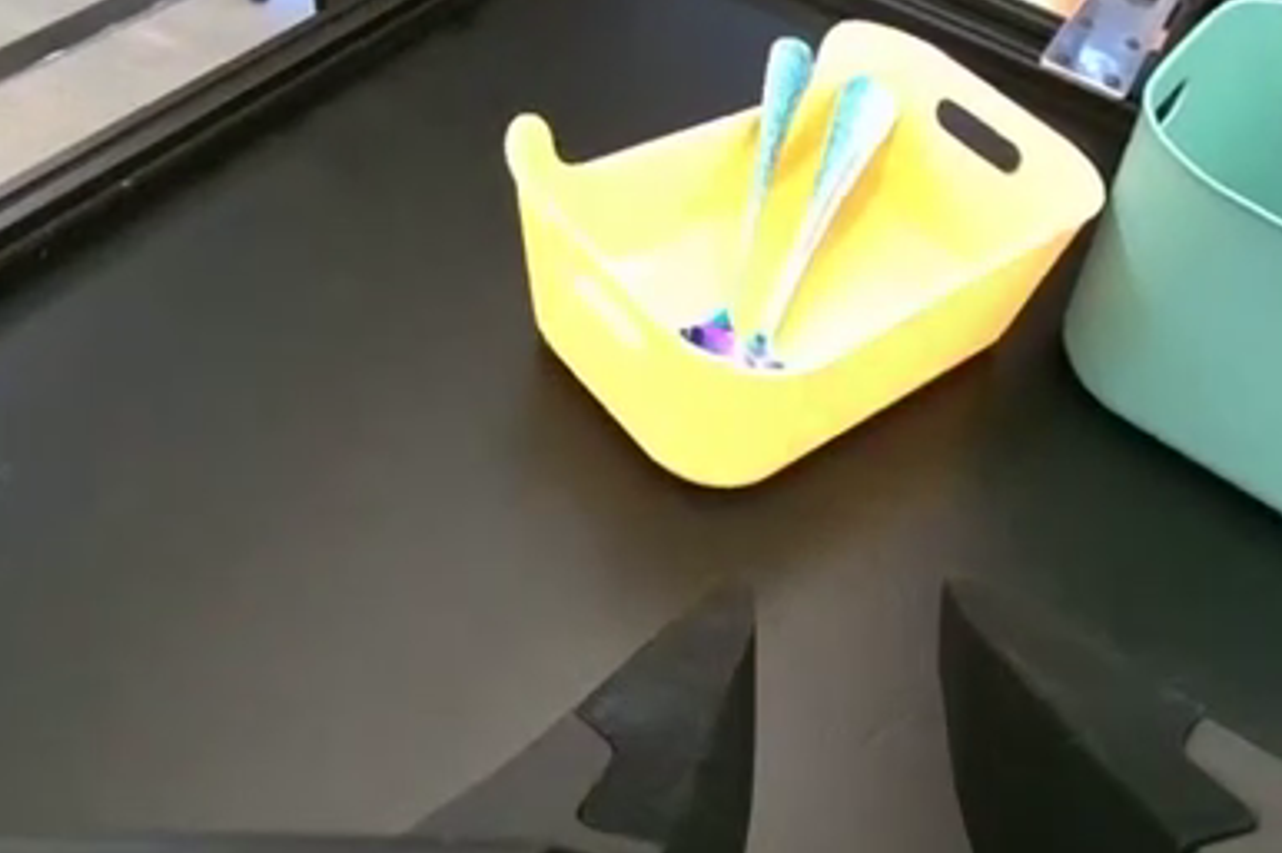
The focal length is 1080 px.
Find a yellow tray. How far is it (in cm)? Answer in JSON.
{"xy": [636, 323], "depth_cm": 31.7}
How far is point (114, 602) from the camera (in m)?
0.299
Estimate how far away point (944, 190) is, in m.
0.457
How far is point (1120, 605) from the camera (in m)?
0.369
